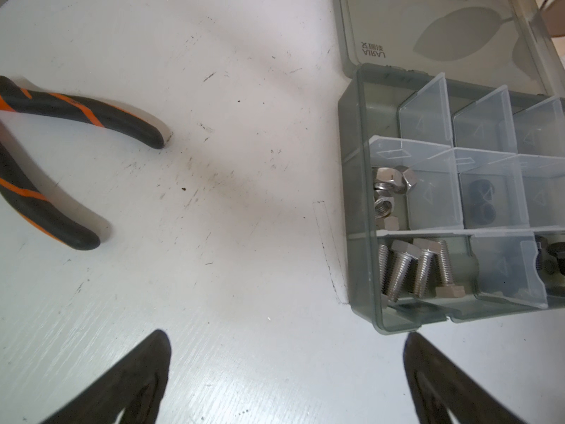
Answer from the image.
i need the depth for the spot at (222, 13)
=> ~8.7 inches
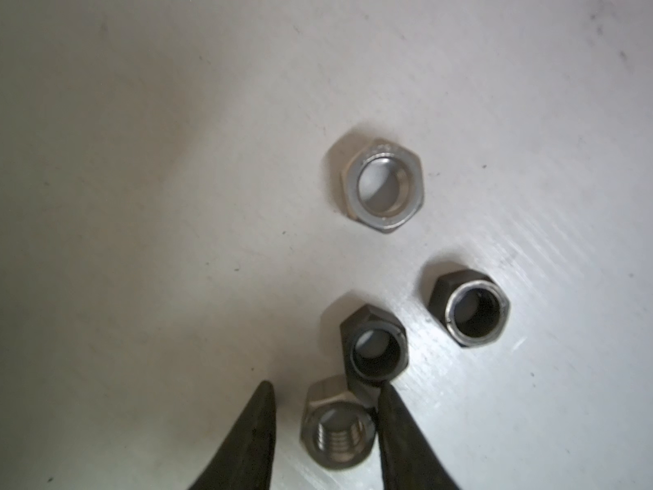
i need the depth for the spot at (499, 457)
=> ~3.9 inches
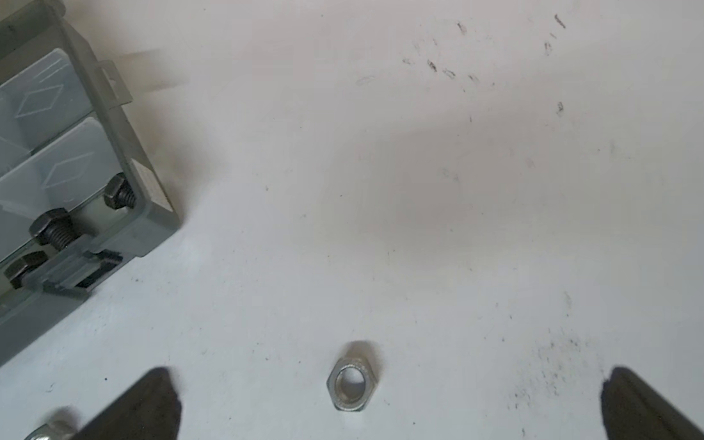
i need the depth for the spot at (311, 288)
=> ~11.0 inches
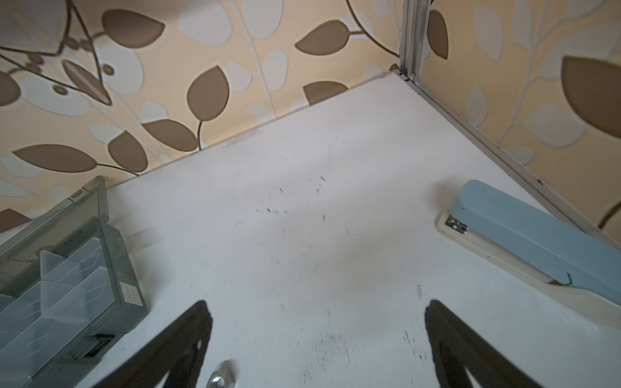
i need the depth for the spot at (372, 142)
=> ~14.9 inches
